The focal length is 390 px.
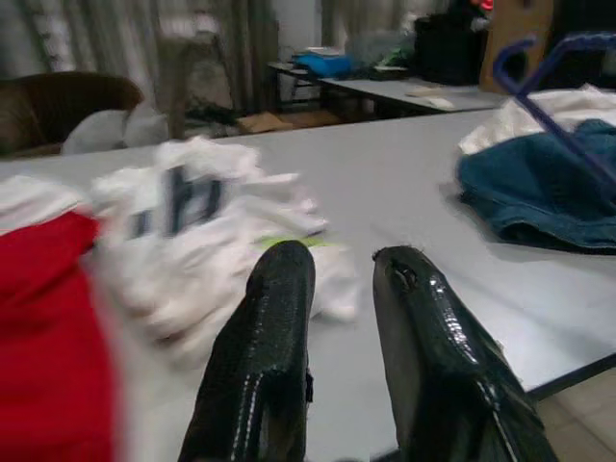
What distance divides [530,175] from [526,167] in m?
0.011

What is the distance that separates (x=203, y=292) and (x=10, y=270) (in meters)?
0.149

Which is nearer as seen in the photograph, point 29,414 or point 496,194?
point 29,414

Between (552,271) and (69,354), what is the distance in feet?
1.237

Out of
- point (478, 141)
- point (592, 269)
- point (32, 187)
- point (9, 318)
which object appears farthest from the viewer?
point (478, 141)

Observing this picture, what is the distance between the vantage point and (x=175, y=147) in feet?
1.810

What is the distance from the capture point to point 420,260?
8.3 centimetres

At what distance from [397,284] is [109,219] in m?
0.289

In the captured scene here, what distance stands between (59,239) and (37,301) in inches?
3.03

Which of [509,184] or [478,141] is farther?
[478,141]

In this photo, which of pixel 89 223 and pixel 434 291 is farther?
pixel 89 223

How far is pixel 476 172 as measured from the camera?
0.452m

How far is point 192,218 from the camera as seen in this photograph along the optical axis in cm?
30.3

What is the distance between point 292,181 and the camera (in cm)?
39.6

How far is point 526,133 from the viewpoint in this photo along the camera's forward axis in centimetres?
58.1

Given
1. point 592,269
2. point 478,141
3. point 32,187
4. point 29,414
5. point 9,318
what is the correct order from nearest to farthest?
point 29,414 → point 9,318 → point 592,269 → point 32,187 → point 478,141

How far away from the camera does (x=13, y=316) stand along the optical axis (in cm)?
24.5

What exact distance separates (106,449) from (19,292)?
0.141m

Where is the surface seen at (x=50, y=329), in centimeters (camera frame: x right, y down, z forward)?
(-16.2, 6.0, 24.2)

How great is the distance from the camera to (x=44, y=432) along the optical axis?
18.4 cm

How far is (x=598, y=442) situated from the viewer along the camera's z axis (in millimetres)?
874

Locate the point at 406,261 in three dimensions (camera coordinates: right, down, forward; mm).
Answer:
(21, 6, 83)

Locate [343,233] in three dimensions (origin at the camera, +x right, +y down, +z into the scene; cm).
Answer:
(3.5, -0.1, 40.4)
